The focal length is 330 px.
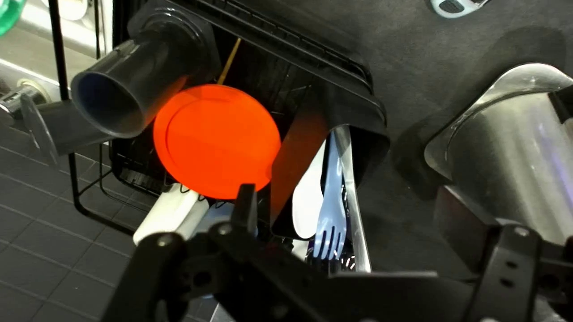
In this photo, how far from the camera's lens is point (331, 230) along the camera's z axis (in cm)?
28.5

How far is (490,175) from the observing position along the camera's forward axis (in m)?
0.311

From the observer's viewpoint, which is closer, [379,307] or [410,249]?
[379,307]

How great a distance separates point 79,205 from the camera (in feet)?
1.671

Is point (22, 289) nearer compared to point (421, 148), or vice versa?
point (421, 148)

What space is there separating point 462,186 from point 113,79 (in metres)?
0.341

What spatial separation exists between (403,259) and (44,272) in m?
0.571

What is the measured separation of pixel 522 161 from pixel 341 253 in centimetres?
18.5

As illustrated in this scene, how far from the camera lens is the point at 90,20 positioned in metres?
0.485

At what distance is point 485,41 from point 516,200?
0.160 m

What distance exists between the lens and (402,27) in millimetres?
339

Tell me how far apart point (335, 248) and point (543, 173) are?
7.53 inches

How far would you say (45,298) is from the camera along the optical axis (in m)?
0.460

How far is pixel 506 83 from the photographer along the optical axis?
1.118ft

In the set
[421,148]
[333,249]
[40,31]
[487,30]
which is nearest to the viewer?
[333,249]

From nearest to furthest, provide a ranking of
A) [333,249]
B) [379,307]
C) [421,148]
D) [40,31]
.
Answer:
[379,307] < [333,249] < [421,148] < [40,31]

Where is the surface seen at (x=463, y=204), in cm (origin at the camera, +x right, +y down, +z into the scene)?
(7.3, 1.8, 13.7)

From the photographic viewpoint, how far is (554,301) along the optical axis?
113mm

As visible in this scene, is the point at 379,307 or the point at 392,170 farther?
the point at 392,170

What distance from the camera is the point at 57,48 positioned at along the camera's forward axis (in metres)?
0.315

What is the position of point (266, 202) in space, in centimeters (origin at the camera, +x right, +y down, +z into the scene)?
(-3.1, 6.2, 49.0)

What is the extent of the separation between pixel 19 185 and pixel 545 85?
74.6 centimetres

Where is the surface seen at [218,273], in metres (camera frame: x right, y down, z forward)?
(-0.024, 0.039, 0.113)
